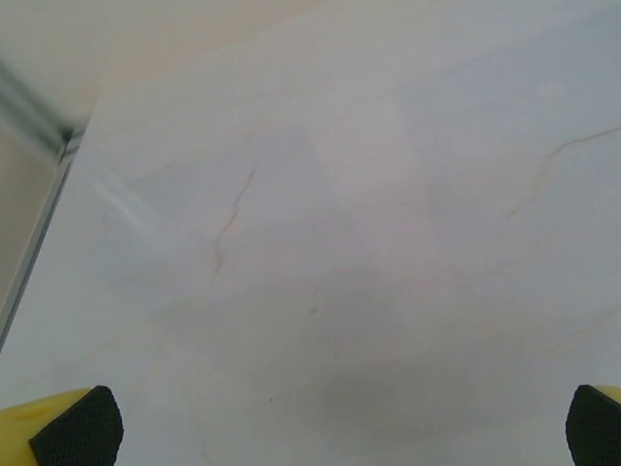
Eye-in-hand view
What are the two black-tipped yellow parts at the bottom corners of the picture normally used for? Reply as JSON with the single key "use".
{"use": "gripping and picking up objects"}
Can you tell me which is farther away, point (540, 411) or the pale marbled tabletop at (369, 251)?
pale marbled tabletop at (369, 251)
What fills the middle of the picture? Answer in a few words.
A pale, veined, marble-look surface
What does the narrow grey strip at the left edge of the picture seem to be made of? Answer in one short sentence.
It seems to be made of metal.
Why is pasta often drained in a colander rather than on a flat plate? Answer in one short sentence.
A colander has holes that let the water run out while holding the pasta.
